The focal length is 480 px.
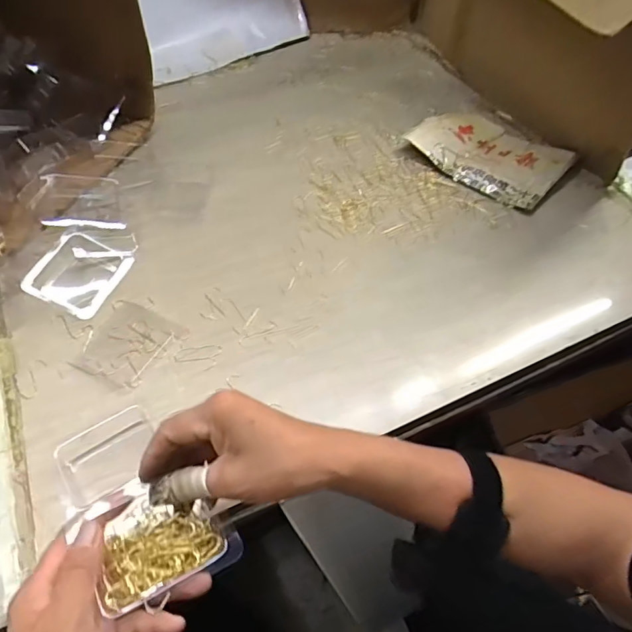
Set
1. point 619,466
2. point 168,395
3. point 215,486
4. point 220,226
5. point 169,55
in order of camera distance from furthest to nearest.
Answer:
point 619,466 → point 169,55 → point 220,226 → point 168,395 → point 215,486

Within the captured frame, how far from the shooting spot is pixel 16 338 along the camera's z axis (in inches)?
19.32

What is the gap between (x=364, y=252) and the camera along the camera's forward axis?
57.3cm

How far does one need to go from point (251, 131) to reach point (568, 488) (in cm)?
61.6

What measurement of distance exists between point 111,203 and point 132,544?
442mm

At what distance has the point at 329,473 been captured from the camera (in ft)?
0.99

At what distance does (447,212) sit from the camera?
61.7cm

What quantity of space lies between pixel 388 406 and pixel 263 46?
2.371 ft

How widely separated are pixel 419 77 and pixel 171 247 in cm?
52.7

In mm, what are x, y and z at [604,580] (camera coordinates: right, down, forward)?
(213, 195, 357)

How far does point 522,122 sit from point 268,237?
0.48 meters

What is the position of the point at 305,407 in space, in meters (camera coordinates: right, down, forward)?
(-0.010, 0.086, 0.454)

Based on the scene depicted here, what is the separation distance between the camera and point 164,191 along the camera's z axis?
624mm

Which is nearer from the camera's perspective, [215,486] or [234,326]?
[215,486]

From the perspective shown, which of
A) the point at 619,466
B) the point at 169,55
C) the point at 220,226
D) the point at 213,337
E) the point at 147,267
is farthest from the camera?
the point at 619,466

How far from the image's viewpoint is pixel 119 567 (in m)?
0.30

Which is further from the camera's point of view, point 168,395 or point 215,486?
point 168,395

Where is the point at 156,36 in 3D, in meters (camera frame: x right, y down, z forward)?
(-0.265, -0.463, 0.803)

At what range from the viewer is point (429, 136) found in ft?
2.22

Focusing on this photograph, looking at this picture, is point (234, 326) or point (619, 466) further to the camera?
point (619, 466)

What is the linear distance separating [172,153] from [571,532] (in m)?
0.63

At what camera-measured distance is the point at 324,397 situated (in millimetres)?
461

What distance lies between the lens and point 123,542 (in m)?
0.30
